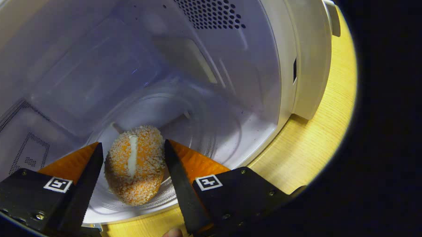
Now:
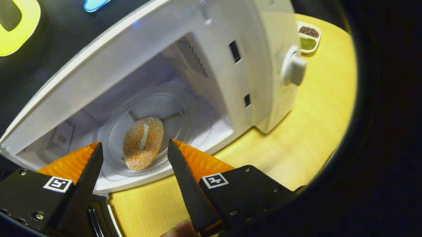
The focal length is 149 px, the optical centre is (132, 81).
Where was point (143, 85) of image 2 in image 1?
[129, 87]
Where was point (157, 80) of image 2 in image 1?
[146, 79]
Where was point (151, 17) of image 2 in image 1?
moved
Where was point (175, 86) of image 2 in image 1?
[171, 82]
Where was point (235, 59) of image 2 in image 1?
out of view
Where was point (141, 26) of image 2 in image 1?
moved
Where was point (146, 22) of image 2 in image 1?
moved
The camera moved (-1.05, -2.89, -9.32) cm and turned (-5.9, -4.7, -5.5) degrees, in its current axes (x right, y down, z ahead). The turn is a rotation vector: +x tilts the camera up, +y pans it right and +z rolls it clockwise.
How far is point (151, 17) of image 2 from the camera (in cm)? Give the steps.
Match in image 1: it moved, so can't triangulate
Depth ≈ 8.9 cm
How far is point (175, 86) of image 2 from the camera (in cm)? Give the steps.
Match in image 1: (171, 82)
Lens distortion: small
Corrected for the turn = (171, 82) rotated by (5.9, 4.7, 5.5) degrees = (185, 71)
Disparity in y = 71 - 86 = -15 px
Pixels from centre = 71 - 81 = -10 px
Depth = (focal length × move down - pixels from centre × move ahead) / disparity = (149 × (-2.89) - (-10) × (-9.32)) / (-15) = (-430.61 - 93.2) / (-15) = -523.81 / (-15) = 34.9 cm
